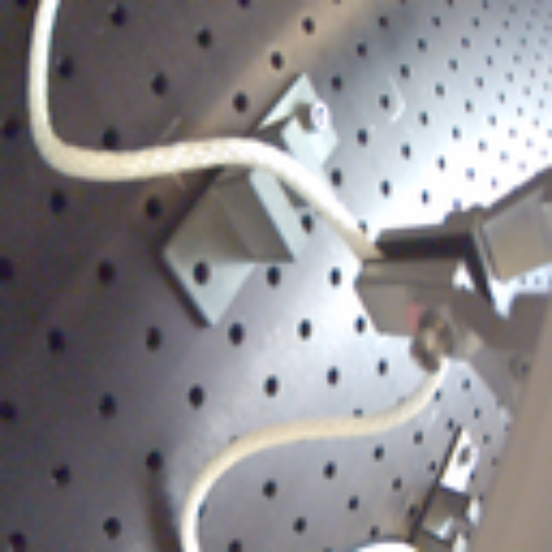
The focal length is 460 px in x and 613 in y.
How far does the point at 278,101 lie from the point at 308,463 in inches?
4.79

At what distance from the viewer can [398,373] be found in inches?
9.35

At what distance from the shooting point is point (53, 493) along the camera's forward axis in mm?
136

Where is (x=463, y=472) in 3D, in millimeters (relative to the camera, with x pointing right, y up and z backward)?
(122, -97, -275)

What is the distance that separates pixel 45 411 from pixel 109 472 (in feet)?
0.09

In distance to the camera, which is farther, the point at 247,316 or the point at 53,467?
the point at 247,316

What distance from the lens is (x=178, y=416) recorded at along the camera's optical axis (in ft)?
0.54

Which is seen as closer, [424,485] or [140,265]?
[140,265]

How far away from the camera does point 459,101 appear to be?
270mm

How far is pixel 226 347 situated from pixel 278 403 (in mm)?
32

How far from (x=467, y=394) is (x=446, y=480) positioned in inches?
1.84

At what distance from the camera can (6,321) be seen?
0.13 m

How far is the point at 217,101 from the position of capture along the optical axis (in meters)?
0.17

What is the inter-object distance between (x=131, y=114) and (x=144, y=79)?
0.44 inches

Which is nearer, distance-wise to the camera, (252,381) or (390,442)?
(252,381)

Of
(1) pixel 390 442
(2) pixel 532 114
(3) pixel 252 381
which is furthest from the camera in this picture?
(2) pixel 532 114

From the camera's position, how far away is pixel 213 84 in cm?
16.9

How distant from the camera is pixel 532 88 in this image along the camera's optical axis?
0.35 m

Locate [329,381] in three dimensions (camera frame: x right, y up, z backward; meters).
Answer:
(0.024, -0.037, -0.216)

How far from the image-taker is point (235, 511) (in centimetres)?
17.9

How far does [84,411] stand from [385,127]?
0.575 ft

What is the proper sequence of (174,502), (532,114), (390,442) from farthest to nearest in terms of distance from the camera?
1. (532,114)
2. (390,442)
3. (174,502)

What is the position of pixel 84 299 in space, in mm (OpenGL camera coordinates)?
(-65, -5, -142)
